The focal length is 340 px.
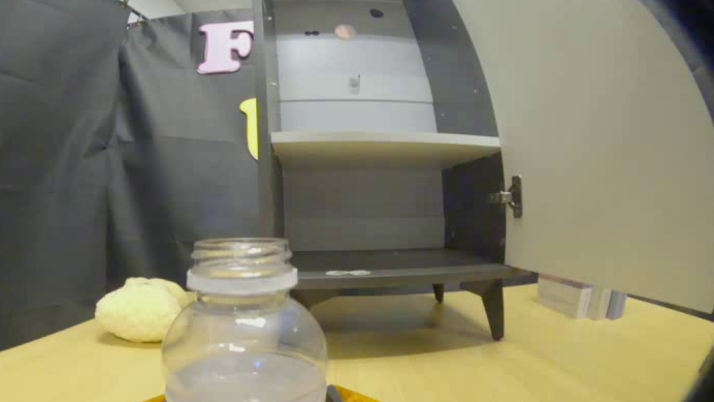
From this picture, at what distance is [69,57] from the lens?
74.4cm

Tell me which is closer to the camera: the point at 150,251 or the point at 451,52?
the point at 451,52

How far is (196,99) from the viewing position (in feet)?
3.542

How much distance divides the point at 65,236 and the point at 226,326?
101.7 centimetres

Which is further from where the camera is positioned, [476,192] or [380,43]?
[380,43]

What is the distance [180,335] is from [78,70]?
4.232 feet

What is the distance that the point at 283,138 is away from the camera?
44.0 cm

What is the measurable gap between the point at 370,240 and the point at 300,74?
474 mm

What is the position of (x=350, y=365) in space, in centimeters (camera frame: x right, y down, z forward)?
(0.7, 26.4, 42.6)

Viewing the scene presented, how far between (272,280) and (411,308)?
0.683m

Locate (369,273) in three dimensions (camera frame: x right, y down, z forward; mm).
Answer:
(22, 117, 471)

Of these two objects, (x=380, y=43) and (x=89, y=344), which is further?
(x=380, y=43)

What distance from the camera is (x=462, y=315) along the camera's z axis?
0.649 metres

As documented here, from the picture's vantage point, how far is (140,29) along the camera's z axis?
113.0 cm

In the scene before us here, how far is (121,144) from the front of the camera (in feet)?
3.071

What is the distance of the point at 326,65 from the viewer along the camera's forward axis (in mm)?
768

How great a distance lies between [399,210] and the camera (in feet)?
2.484

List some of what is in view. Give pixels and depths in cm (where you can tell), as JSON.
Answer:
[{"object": "dark cabinet", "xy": [378, 145], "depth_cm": 48.6}, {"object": "yellow soft toy", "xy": [140, 308], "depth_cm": 40.1}, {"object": "clear bottle", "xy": [244, 382]}]
